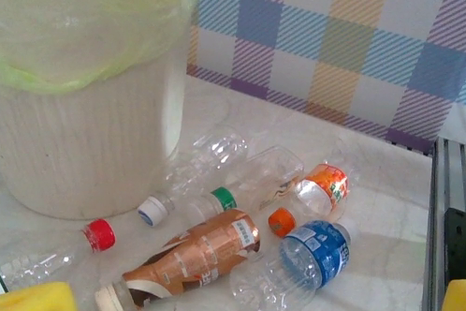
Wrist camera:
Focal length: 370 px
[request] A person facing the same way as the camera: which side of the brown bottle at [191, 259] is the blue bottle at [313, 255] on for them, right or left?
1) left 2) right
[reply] 2
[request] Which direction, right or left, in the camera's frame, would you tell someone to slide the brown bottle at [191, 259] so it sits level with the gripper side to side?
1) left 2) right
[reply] 2
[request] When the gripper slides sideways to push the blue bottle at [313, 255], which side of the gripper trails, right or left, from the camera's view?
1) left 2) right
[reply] 1
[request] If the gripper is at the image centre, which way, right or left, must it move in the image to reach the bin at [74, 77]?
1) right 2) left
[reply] 2
